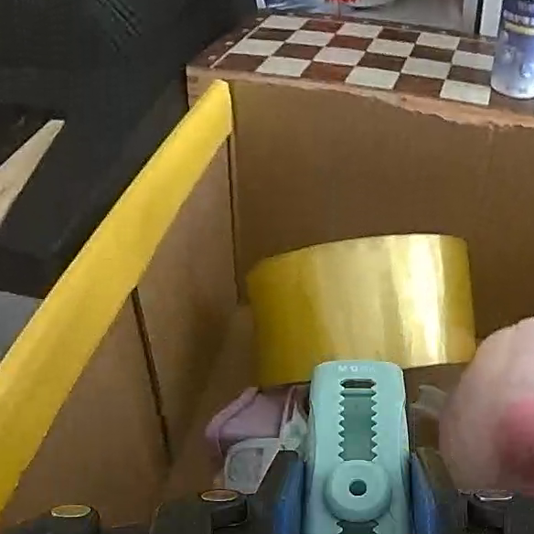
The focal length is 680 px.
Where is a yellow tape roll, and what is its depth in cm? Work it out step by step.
Pixel: (393, 299)
Opposite edges: (254, 319), (471, 294)
Apparent span = sqrt((471 - 254)^2 + (319 - 294)^2) = 218 px
Real span: about 7.3 cm
Depth = focal length * real span / apparent span = 680 * 7.3 / 218 = 22.8 cm
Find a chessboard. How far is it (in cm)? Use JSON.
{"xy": [403, 59], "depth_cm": 45.3}
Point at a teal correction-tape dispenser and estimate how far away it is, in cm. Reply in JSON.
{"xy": [357, 509], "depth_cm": 12.4}
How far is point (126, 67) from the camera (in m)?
0.450
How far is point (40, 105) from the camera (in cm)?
42.9
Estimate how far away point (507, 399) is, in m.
0.189
